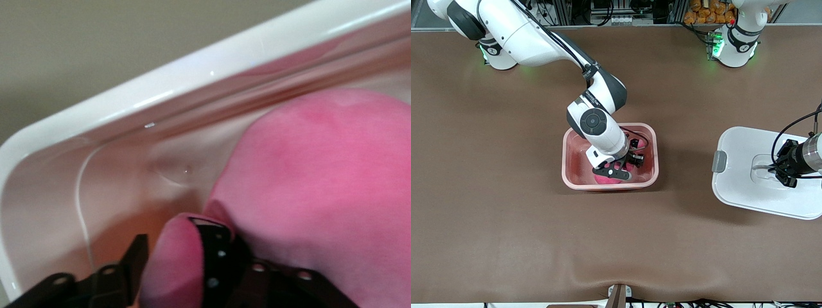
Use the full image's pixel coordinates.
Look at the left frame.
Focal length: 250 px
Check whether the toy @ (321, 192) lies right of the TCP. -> yep
